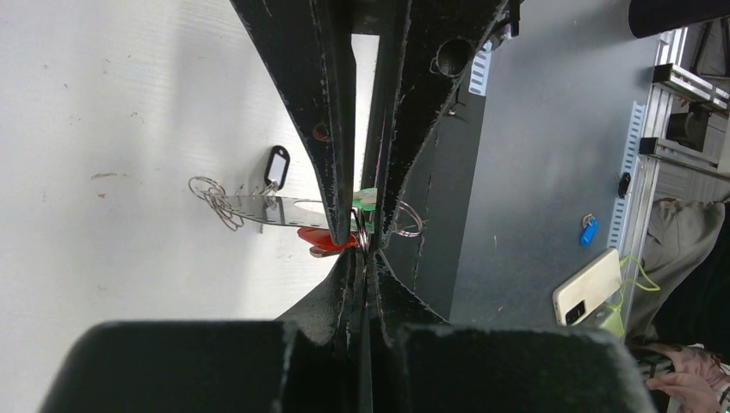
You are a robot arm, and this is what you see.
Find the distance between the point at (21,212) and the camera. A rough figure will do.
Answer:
About 11 inches
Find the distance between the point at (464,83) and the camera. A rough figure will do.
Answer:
About 18 inches
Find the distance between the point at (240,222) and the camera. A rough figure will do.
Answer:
About 14 inches
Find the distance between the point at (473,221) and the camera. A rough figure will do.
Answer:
About 20 inches
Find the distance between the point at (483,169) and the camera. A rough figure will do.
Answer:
About 19 inches
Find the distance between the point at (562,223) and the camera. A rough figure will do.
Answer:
About 23 inches
